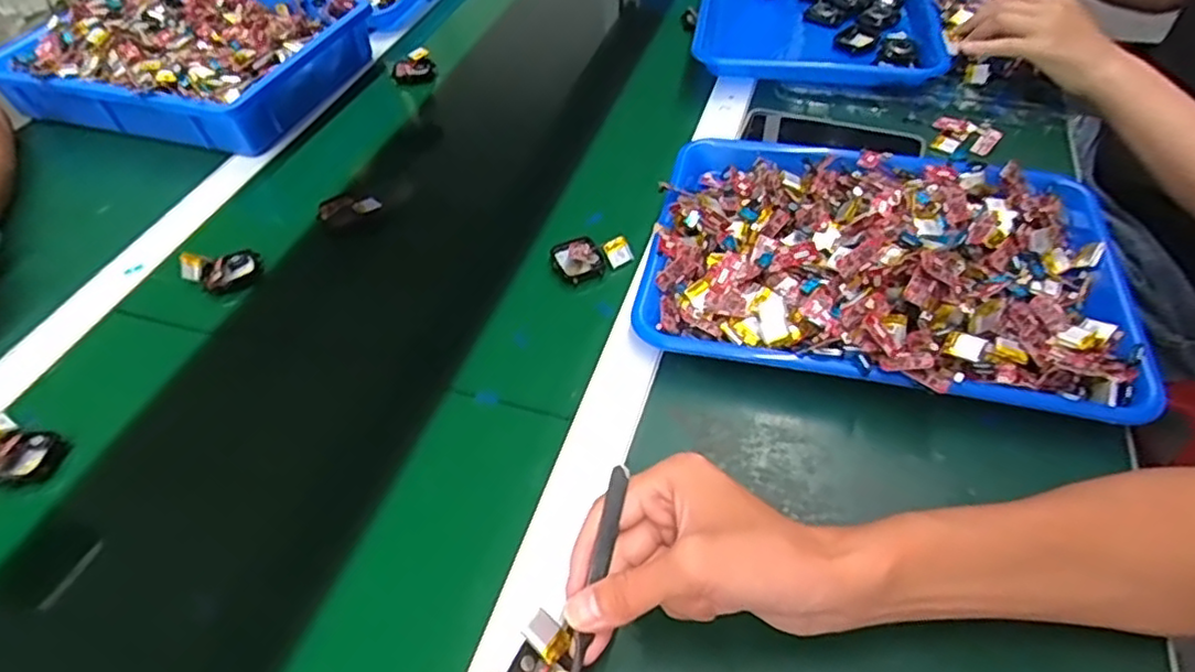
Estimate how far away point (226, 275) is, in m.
0.56
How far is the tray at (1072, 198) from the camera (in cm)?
51.4
